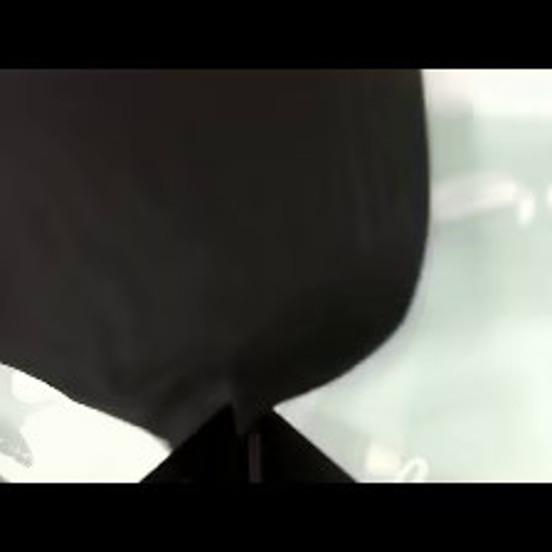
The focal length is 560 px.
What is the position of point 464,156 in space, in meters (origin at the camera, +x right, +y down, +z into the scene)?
(0.054, -0.036, 0.137)

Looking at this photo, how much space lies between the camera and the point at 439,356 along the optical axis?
173 millimetres

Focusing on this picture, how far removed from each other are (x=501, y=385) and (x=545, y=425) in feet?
0.056

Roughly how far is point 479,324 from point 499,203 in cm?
3.7

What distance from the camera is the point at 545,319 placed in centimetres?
14.9

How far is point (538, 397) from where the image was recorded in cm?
16.3

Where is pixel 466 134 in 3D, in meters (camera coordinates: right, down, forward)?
(0.054, -0.041, 0.133)

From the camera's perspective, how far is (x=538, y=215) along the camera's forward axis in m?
0.135

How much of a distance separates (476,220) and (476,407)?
0.064 m

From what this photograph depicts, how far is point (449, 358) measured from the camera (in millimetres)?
172

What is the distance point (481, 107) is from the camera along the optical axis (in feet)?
0.424

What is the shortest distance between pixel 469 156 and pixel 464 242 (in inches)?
0.93

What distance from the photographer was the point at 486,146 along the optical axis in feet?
0.437

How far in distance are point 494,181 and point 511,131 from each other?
1.2 cm

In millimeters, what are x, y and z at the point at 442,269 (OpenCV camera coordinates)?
(56, -10, 157)

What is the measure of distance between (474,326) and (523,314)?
14mm

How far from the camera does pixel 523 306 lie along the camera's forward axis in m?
0.150

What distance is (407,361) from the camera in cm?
18.2
